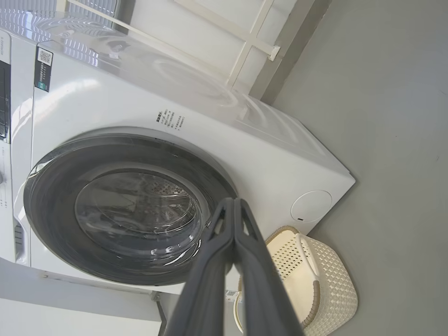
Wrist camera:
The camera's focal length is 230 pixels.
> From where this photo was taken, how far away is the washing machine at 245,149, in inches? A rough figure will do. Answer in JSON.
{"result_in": 18}
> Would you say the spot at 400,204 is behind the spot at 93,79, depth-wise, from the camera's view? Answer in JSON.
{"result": true}
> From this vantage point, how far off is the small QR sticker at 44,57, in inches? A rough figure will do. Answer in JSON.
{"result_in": 14}
